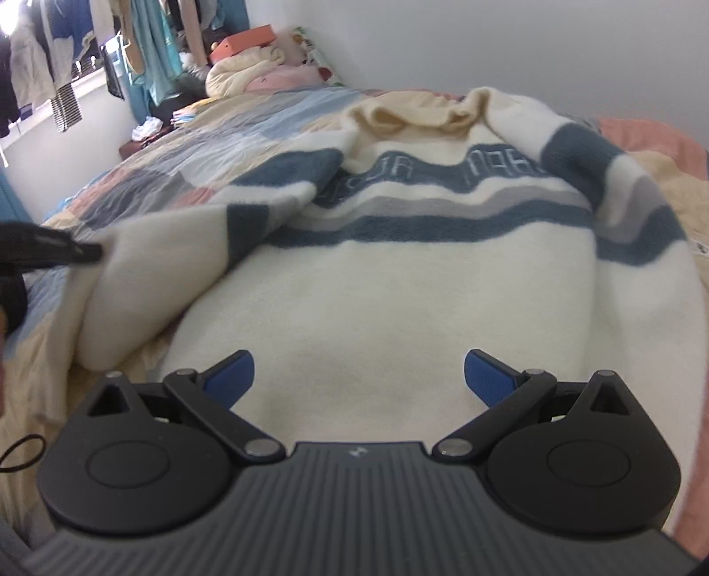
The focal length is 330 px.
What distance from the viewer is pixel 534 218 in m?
0.233

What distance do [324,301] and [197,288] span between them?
11.4 cm

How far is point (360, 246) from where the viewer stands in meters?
0.263

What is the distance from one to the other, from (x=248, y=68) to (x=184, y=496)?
194.6cm

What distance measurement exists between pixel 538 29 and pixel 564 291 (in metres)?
1.572

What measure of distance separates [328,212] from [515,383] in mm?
250

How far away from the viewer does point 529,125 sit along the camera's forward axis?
1.014ft

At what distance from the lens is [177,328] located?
0.244 m

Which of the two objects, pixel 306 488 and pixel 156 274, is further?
pixel 156 274

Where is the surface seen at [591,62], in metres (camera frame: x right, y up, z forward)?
(1.059, 0.955, 0.978)

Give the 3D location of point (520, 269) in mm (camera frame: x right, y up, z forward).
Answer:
(110, 2, 207)

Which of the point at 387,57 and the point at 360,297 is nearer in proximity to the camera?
the point at 360,297

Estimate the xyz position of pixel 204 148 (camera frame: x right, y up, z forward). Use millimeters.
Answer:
(-339, 270, 628)

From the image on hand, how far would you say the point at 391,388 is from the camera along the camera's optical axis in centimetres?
17.6

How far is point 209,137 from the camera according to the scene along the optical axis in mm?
692

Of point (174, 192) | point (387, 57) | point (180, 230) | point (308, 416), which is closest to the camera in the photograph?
point (308, 416)

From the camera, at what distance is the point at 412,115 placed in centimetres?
48.7

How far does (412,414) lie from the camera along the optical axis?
0.162 m

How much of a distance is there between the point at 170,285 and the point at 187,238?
4.2cm

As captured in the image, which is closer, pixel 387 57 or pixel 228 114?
pixel 228 114

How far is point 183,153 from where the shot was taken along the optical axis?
2.112 feet

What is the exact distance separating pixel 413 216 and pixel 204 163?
1.557ft

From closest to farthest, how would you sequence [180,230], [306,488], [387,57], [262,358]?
[306,488] < [262,358] < [180,230] < [387,57]
